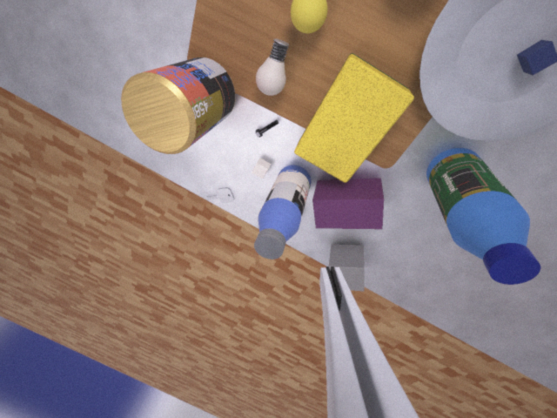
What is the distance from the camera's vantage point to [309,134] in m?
0.30

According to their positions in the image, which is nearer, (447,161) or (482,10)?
(482,10)

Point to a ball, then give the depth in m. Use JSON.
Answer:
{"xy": [308, 15], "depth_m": 0.241}

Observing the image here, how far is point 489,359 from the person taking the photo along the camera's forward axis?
5.804 ft

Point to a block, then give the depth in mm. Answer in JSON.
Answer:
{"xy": [349, 204], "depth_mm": 323}

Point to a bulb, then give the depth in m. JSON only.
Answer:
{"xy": [273, 70], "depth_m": 0.278}

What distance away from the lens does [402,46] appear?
0.870 ft

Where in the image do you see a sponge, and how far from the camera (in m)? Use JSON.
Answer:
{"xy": [352, 118], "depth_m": 0.281}

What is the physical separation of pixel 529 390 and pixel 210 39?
276.6cm

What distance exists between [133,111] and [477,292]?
0.52 meters

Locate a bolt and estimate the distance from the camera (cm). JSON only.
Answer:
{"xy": [265, 128], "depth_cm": 33.9}

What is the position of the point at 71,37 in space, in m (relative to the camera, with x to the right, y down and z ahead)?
(-0.256, -0.212, 0.338)

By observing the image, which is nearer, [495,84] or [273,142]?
[495,84]

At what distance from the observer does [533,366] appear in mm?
483

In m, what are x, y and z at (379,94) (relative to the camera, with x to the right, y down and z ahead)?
(0.098, -0.110, 0.262)

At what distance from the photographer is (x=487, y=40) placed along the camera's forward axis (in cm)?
24.5

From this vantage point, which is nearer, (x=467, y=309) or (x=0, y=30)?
(x=0, y=30)

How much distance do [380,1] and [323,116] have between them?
110mm

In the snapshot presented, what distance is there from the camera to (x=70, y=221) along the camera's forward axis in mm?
1974

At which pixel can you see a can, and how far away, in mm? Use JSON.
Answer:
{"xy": [177, 103], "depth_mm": 234}

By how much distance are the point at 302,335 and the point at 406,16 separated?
7.230ft

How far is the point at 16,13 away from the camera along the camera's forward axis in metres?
0.34

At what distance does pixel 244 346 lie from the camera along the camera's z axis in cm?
243.7
